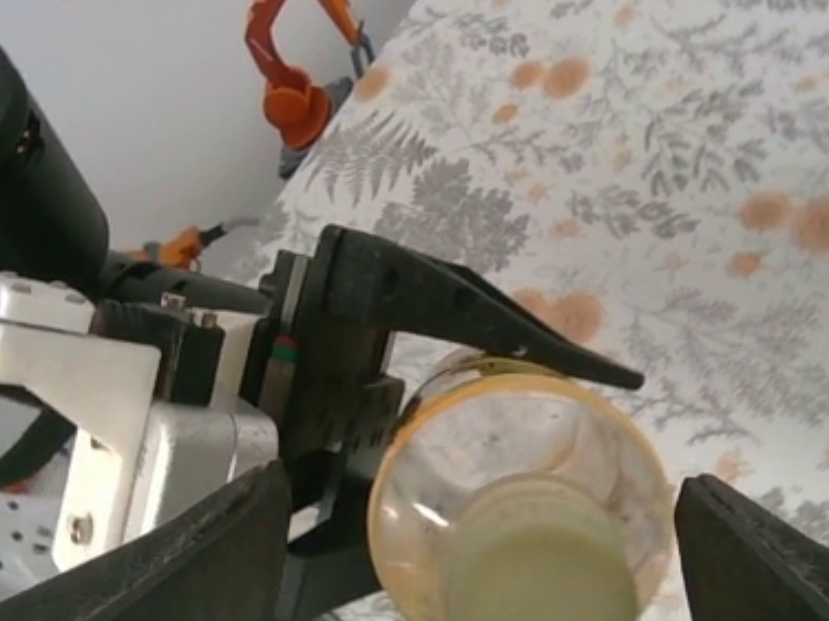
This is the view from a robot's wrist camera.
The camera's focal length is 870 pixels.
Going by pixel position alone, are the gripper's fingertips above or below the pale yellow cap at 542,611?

In the picture, the gripper's fingertips are above the pale yellow cap at 542,611.

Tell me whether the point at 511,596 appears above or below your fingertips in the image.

In the image, the point at 511,596 is below the fingertips.

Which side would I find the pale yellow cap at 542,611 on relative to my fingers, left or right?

Confirmed: right.

